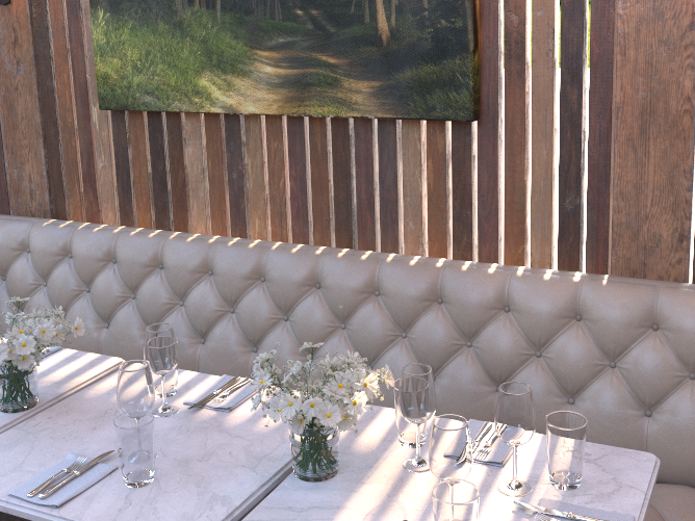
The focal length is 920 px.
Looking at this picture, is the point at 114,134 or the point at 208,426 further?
the point at 114,134

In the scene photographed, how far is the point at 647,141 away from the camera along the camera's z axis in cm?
291

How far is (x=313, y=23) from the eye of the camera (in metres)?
3.27

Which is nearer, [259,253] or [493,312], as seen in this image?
[493,312]

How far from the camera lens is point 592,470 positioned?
2.18 meters

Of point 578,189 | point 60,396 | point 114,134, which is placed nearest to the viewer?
point 60,396

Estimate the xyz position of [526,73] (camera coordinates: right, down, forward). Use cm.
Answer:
(61, -63, 306)

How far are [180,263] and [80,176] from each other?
0.79 meters

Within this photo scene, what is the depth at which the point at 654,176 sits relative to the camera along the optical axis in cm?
293

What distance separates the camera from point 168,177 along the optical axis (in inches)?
152

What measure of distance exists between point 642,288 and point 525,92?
2.47ft

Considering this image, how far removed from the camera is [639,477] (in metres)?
2.14

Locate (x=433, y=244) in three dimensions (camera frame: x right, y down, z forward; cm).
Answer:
(31, -6, 336)

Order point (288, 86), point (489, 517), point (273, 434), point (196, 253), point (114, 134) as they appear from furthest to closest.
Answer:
point (114, 134) > point (196, 253) > point (288, 86) > point (273, 434) > point (489, 517)

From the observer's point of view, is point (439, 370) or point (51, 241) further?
point (51, 241)

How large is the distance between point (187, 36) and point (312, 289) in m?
1.09

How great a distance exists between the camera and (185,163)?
3798mm

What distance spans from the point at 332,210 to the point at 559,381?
3.61ft

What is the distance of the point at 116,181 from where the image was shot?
4.00m

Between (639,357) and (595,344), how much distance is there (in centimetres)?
14

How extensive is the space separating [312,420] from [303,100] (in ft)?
4.98

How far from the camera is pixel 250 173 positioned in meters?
3.65

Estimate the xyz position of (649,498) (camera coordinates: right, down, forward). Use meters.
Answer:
(0.67, 0.53, 2.07)
